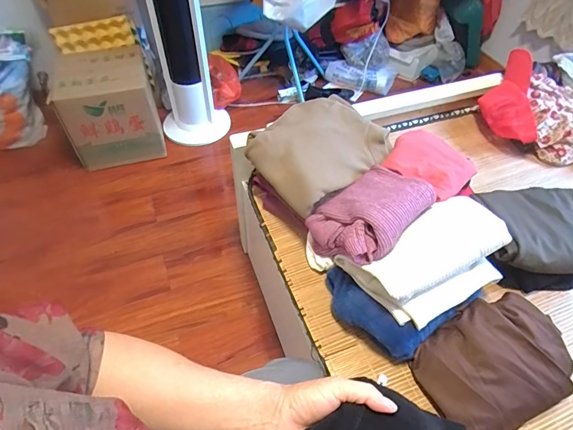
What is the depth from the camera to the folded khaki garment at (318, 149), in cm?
85.4
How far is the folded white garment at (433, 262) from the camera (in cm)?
70.1
